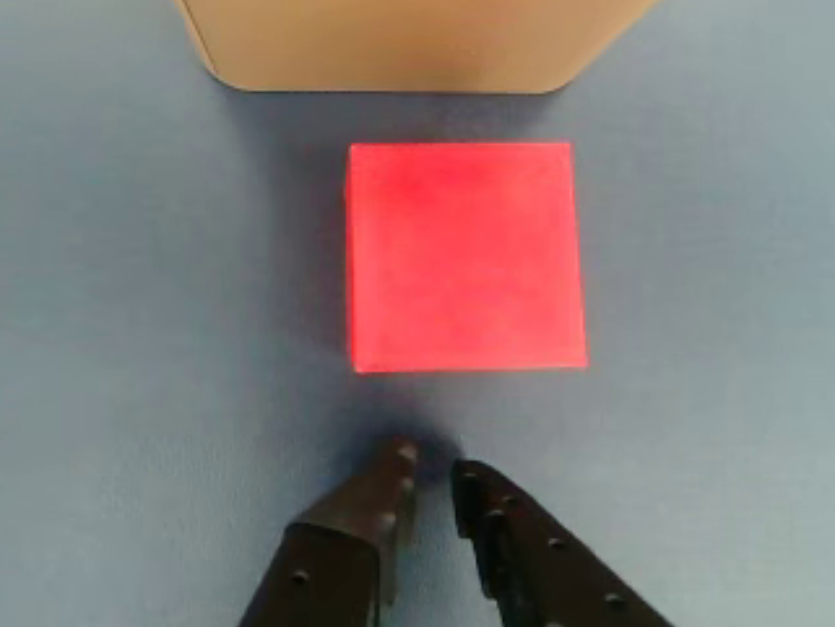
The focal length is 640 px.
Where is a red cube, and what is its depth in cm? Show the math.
Location: (464, 271)
Opposite edges: (349, 257), (578, 257)
Span in pixels = 578 − 349 = 229 px
Real span ≈ 3.6 cm
Depth = focal length × real span ÷ span in pixels = 640 × 3.6 ÷ 229 = 10.1 cm
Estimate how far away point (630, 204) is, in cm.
12.9
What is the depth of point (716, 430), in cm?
12.7
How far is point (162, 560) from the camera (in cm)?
12.6
